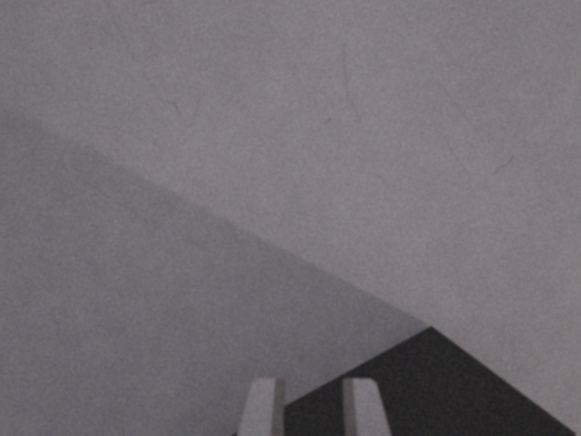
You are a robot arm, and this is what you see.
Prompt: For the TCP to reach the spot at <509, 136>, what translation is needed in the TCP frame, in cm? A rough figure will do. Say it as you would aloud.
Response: Right: seven centimetres, up: three centimetres, forward: nine centimetres.

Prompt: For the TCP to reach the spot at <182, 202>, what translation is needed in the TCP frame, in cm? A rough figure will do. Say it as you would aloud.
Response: Left: four centimetres, up: one centimetre, forward: seven centimetres.

